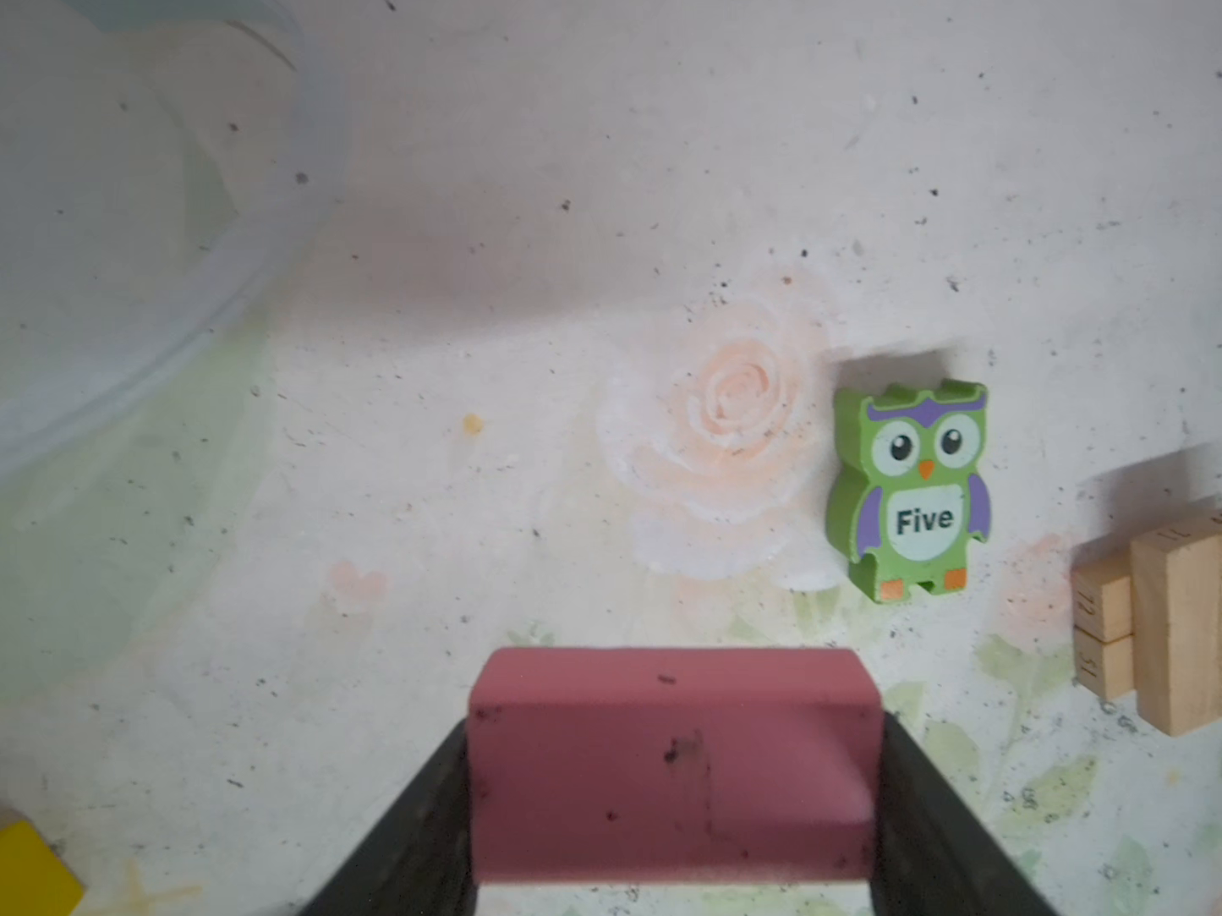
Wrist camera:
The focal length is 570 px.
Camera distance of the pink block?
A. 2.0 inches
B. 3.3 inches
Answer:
B
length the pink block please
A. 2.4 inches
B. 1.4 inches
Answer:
A
